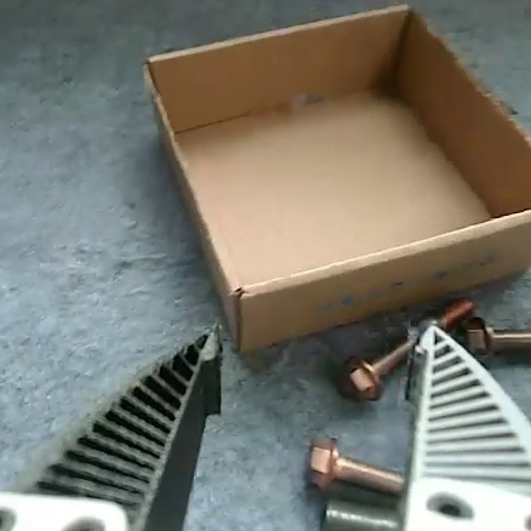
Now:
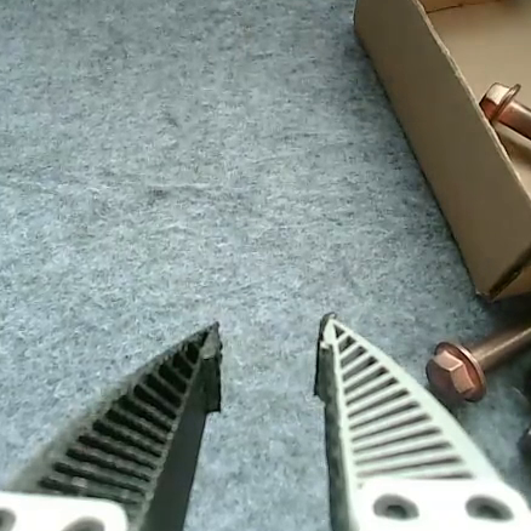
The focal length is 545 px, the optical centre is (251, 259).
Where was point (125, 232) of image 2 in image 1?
[98, 298]
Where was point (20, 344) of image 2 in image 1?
[19, 393]
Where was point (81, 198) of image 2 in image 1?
[61, 273]
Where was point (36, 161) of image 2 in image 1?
[21, 247]
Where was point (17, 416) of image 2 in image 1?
[21, 450]
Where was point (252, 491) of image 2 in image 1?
[212, 486]
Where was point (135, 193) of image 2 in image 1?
[104, 266]
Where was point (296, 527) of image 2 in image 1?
[247, 510]
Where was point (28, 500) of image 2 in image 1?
on the gripper
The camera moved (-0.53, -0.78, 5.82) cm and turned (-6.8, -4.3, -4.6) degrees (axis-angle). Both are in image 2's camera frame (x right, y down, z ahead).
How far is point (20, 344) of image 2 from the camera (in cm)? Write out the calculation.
In image 1: (19, 393)
Lens distortion: small
Corrected for the turn = (19, 393) rotated by (6.8, 4.3, 4.6) degrees = (63, 307)
Shift in x = 63 - 20 = 43 px
Pixels from centre = 63 - 251 = -188 px
Depth = (focal length · move right - pixels from centre · move ahead) / shift = (545 · (-0.53) - (-188) · 5.82) / 43 = (-288.85 - (-1094.16)) / 43 = 805.31 / 43 = 18.7 cm
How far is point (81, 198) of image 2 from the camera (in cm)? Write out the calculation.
In image 1: (61, 273)
Lens distortion: small
Corrected for the turn = (61, 273) rotated by (6.8, 4.3, 4.6) degrees = (107, 195)
Shift in x = 107 - 81 = 26 px
Pixels from centre = 107 - 251 = -144 px
Depth = (focal length · move right - pixels from centre · move ahead) / shift = (545 · (-0.53) - (-144) · 5.82) / 26 = (-288.85 - (-838.08)) / 26 = 549.23 / 26 = 21.1 cm
